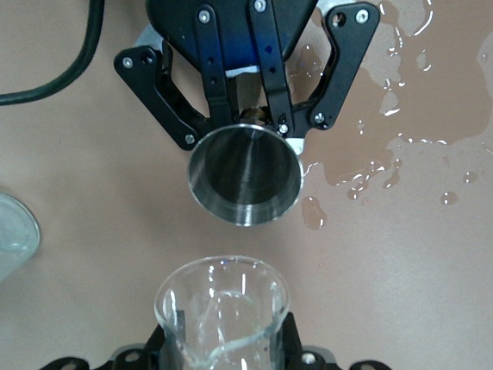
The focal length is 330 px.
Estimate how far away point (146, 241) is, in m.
0.298
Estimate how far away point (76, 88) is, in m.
0.245
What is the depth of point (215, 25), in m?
0.143
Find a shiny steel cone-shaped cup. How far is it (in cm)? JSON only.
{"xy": [246, 175], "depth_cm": 14.8}
